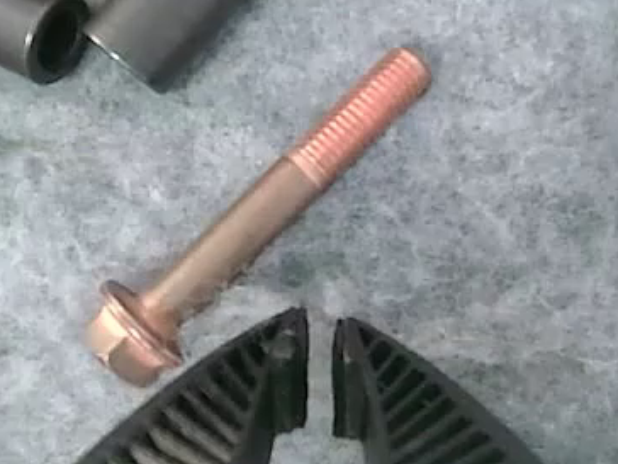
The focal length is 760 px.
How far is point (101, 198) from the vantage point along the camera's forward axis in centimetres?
14.8

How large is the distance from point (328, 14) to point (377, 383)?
0.072m

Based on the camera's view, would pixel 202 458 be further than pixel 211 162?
No

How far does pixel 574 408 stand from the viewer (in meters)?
0.131

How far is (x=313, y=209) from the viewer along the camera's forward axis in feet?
0.464

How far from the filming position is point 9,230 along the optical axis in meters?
0.150

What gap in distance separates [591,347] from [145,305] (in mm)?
78

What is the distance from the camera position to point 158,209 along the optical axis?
0.146 meters

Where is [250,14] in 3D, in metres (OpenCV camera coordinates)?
(-0.011, -0.042, 0.147)

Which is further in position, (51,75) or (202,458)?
(51,75)

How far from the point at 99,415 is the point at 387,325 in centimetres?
5.5

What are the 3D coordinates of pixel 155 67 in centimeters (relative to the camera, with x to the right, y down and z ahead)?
(-2.7, -2.9, 13.8)

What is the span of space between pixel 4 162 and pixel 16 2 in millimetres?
30

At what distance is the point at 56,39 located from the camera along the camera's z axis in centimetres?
14.5

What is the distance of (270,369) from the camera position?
0.115 meters

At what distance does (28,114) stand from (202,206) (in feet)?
0.127

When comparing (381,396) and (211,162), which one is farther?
(211,162)

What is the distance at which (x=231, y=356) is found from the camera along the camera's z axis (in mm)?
116

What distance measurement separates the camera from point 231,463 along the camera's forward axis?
9.7 cm

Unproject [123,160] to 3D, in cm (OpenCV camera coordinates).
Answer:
(-3.5, -1.4, 14.8)

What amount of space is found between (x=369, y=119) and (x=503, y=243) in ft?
0.108
